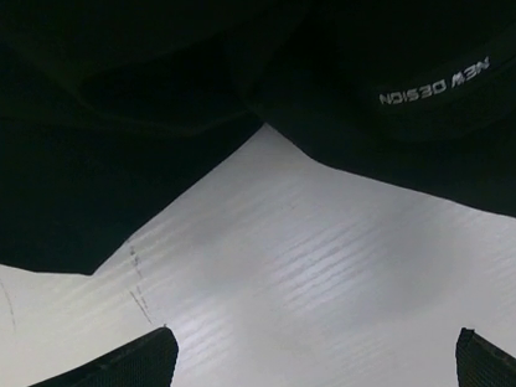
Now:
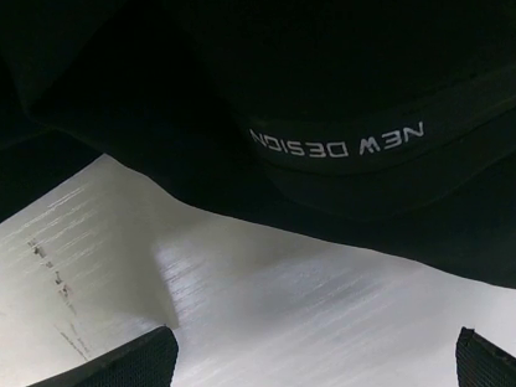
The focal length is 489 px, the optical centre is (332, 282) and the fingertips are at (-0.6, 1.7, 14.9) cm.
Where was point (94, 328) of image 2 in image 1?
[153, 289]
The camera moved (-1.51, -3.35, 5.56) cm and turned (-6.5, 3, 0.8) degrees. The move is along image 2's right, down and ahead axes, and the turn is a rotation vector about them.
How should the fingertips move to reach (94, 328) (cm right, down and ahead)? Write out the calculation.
Match in image 1: (153, 289)
Lens distortion: small
Without the rotation = (153, 289) rotated by (6.5, -3, -0.8) degrees = (122, 236)
Parallax in y = 236 - 328 = -92 px
Pixels from centre = 236 - 282 = -46 px
Depth = (focal length * move down - pixels from centre * move ahead) / parallax = (489 * (-3.35) - (-46) * 5.56) / (-92) = (-1638.15 - (-255.76)) / (-92) = -1382.39 / (-92) = 15.0 cm
Right of the camera = (x - centre x) * depth / focal length = (94 - 332) * 15.0 / 489 = -7.3 cm
Down from the camera = (y - centre y) * depth / focal length = (328 - 282) * 15.0 / 489 = 1.4 cm
Offset = (right, down, depth) - fingertips = (-7.3, 1.4, 15.0) - (-0.6, 1.7, 14.9) = (-6.7, -0.3, 0.1) cm
Would closing now pinch that exact spot? no
